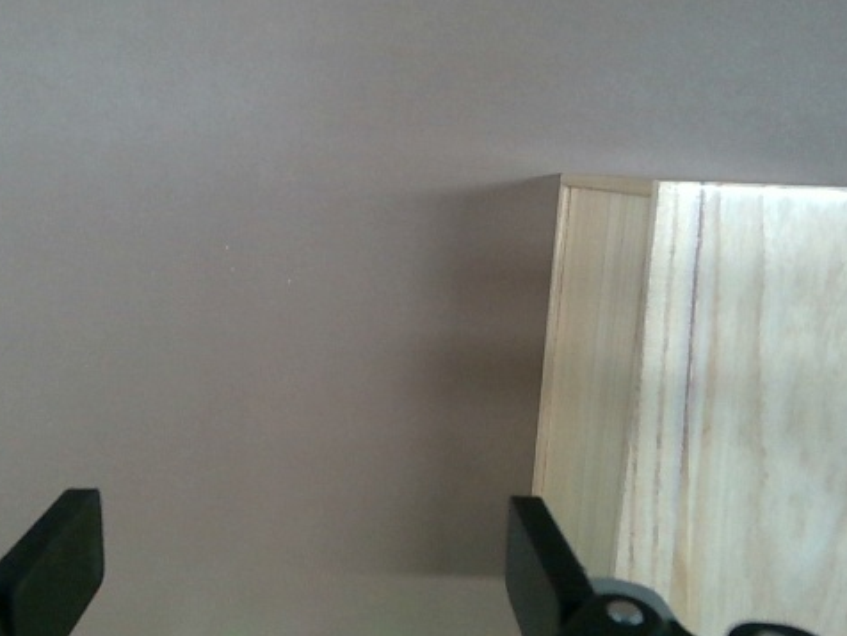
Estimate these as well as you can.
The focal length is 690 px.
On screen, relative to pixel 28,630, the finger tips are higher.
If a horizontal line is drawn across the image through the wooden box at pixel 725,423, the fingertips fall below it.
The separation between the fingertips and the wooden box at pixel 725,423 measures 0.393 m.
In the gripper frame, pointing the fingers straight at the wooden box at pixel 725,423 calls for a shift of 0.260 m to the right and 0.062 m down.
